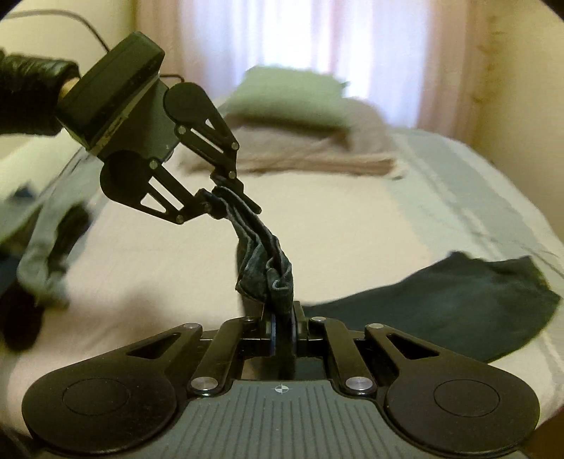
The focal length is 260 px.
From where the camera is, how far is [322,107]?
70.6 cm

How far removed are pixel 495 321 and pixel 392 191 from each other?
44.1cm

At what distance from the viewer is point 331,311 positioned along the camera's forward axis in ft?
1.246

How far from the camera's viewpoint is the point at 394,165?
0.748m

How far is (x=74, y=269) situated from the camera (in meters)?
0.436

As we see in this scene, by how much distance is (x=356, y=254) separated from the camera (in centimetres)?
47.9

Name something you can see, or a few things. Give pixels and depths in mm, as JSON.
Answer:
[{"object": "bed", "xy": [335, 226], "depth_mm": 543}]

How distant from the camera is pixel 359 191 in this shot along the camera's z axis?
0.654 metres

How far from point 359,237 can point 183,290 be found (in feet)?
1.148

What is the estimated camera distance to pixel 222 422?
45mm

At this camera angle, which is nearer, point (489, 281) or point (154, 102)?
point (154, 102)

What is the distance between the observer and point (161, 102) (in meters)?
0.219

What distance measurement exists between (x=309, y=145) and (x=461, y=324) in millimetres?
617

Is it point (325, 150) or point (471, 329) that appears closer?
point (471, 329)

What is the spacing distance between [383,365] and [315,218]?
508 mm

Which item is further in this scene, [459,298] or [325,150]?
[325,150]

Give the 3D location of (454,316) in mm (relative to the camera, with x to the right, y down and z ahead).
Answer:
(288, 111, 341)

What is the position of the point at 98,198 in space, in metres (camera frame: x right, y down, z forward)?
(-0.511, -0.143, 0.645)
